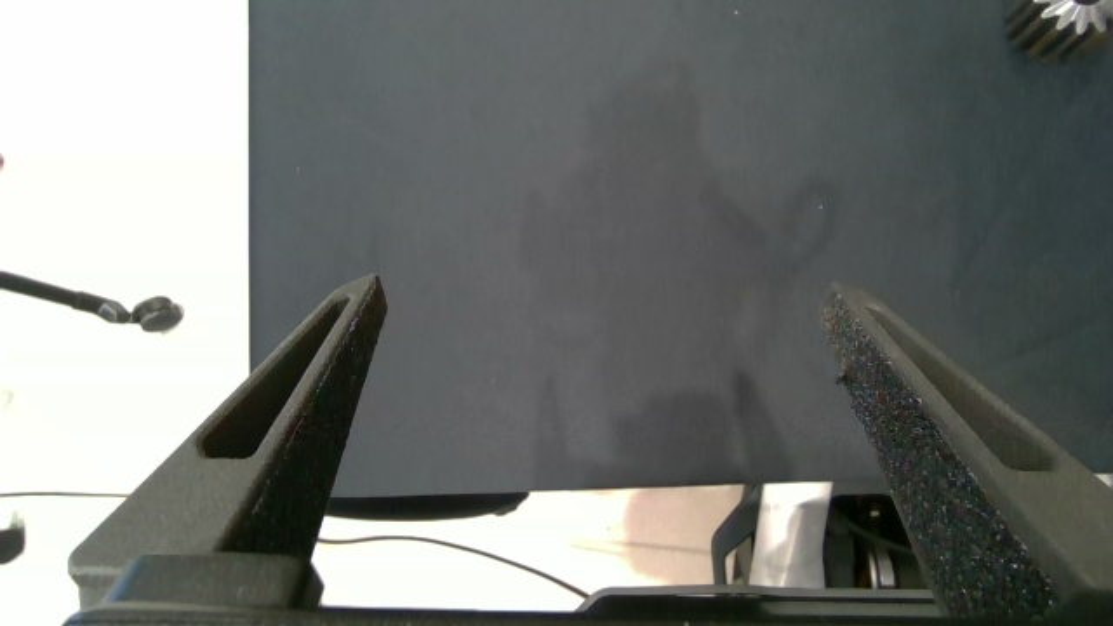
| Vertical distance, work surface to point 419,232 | 0.000 m |
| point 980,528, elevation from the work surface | 0.226 m |
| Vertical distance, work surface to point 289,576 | 0.257 m |
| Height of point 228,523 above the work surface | 0.254 m |
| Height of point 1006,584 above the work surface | 0.230 m |
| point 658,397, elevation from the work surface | 0.000 m |
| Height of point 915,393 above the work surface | 0.213 m |
